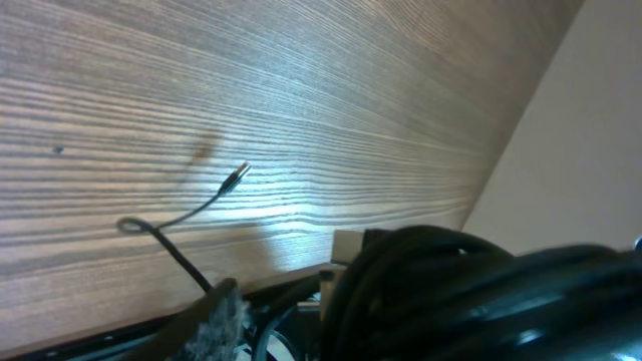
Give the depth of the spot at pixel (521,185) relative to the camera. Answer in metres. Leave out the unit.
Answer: 0.710
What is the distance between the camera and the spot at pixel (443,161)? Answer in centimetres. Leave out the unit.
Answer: 57.2
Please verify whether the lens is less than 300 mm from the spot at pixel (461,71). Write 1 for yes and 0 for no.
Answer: 0
